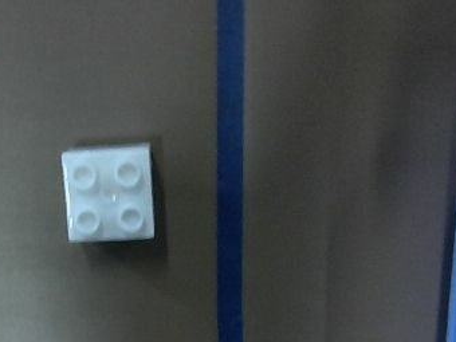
[request] gripper aperture needed for the block at pixel (106, 180)?
[reply] Something like 0.033 metres.
[request] From this vantage point, how far off is the block at pixel (106, 180)?
[reply] Looks like 0.234 metres.
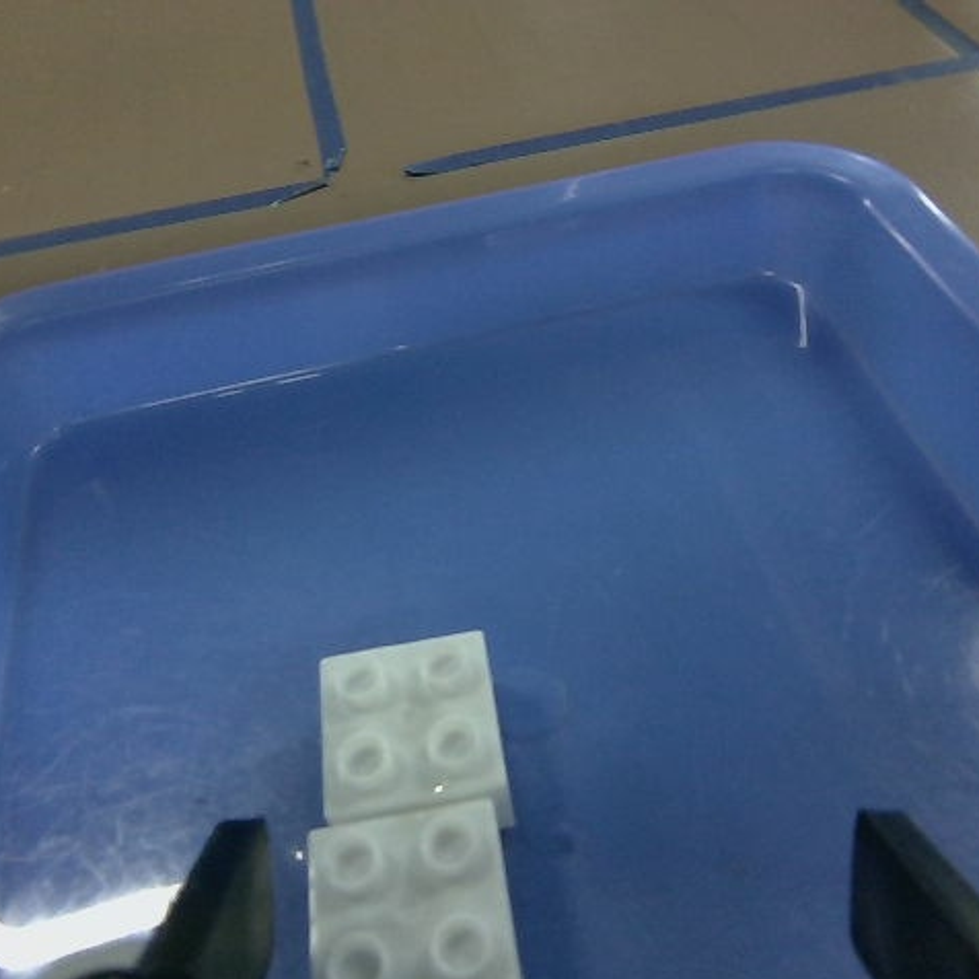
[request] From this vantage point, how far off is the block at pixel (410, 729)?
[reply] Looks like 0.173 metres.
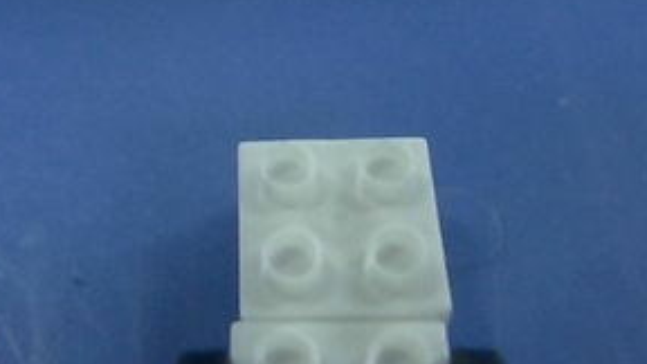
[request] From this vantage point, how far off is the block at pixel (340, 243)?
[reply] Looks like 0.160 metres.
